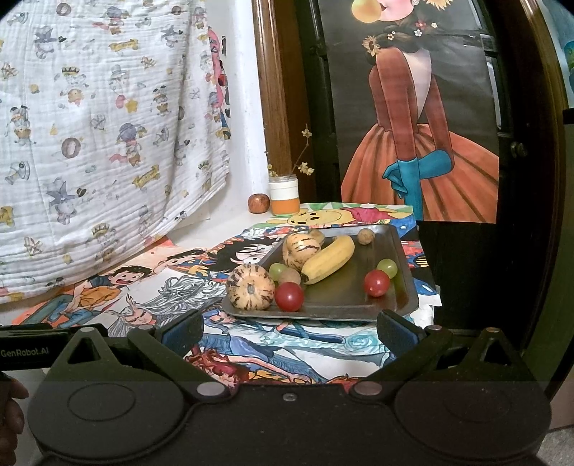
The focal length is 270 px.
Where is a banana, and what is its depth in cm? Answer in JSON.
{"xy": [329, 259], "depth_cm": 33.0}
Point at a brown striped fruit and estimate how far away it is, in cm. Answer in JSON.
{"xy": [250, 287], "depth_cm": 25.9}
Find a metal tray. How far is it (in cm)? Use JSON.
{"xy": [337, 298], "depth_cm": 28.4}
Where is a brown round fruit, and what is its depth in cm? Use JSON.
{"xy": [260, 203], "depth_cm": 76.8}
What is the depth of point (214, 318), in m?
0.27
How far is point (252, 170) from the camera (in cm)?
82.3
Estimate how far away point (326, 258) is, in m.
0.33
